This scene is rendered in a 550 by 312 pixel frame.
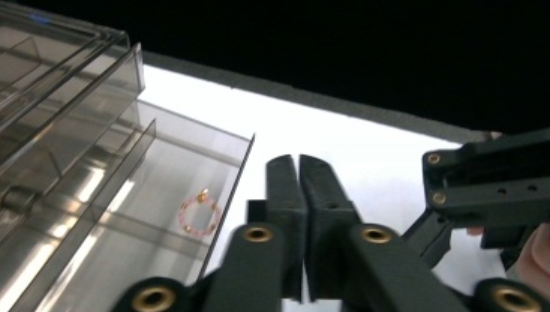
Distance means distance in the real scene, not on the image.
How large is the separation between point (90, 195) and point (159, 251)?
0.054 metres

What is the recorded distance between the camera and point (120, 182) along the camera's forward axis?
0.728ft

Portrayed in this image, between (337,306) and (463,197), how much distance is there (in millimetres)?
106

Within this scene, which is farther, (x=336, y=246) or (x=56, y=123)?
(x=56, y=123)

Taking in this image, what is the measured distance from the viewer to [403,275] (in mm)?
47

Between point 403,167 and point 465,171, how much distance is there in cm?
15.2

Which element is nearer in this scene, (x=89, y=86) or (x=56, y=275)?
(x=89, y=86)

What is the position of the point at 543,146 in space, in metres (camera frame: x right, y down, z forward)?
(0.111, -0.004, 0.137)

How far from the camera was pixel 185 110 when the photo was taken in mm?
295

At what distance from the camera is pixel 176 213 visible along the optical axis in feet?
0.727

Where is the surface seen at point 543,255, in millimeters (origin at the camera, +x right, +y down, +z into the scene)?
(122, 45, 149)

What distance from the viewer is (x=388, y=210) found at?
260 mm

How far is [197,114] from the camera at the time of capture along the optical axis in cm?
29.4

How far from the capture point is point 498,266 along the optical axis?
0.803 ft

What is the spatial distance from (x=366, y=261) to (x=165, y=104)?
277mm

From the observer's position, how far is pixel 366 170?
287 mm
